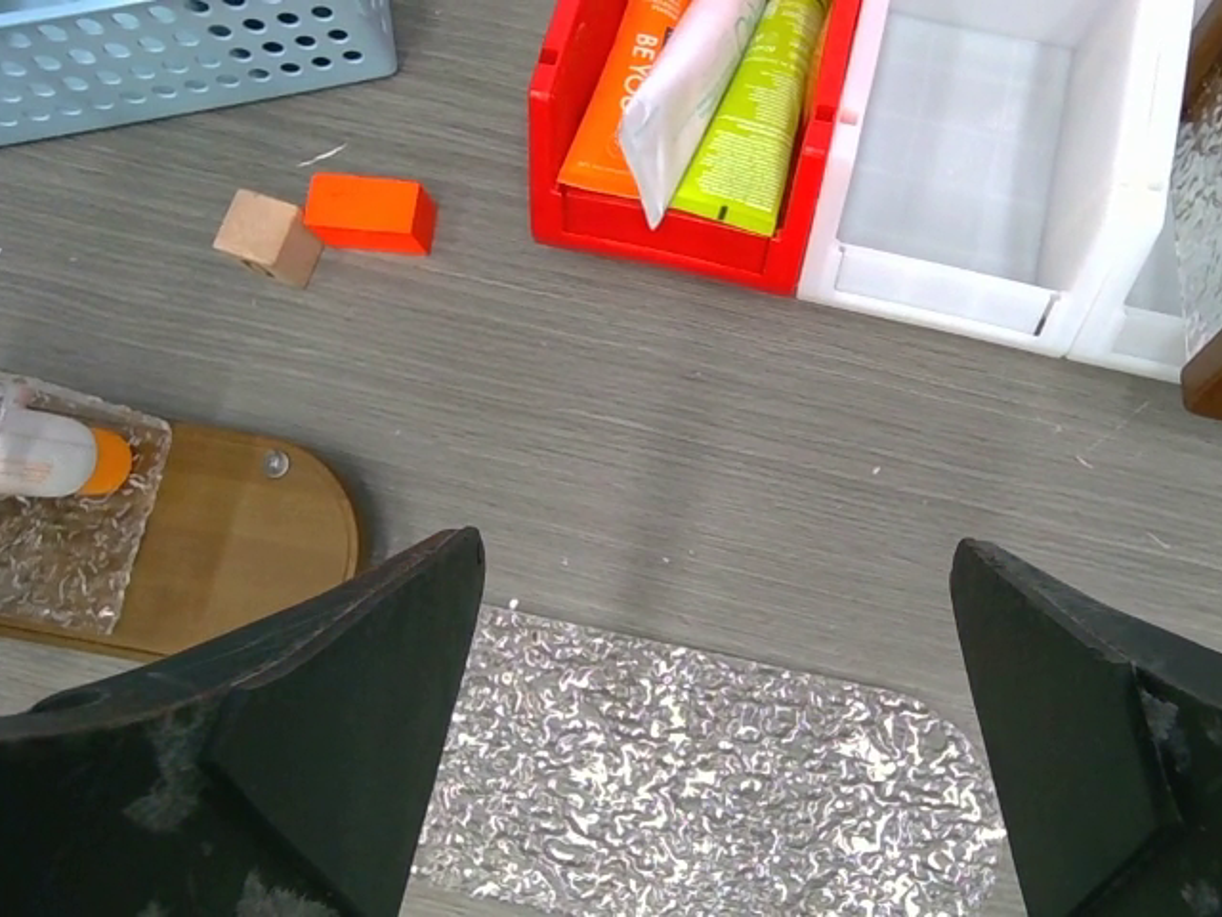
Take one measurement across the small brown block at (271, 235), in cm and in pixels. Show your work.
True span ≈ 3.3 cm
Edges: (257, 269), (286, 203)
Span in the image = sqrt((286 - 257)^2 + (269 - 203)^2) = 72 px
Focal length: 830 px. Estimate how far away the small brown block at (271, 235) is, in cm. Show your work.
Distance from the camera = focal length * true span / span in the image = 830 * 3.3 / 72 = 38.0 cm
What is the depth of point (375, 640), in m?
0.107
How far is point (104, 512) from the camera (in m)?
0.344
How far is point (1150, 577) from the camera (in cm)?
37.0
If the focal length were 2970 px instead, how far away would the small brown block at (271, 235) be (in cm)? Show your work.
Distance from the camera = focal length * true span / span in the image = 2970 * 3.3 / 72 = 136.1 cm
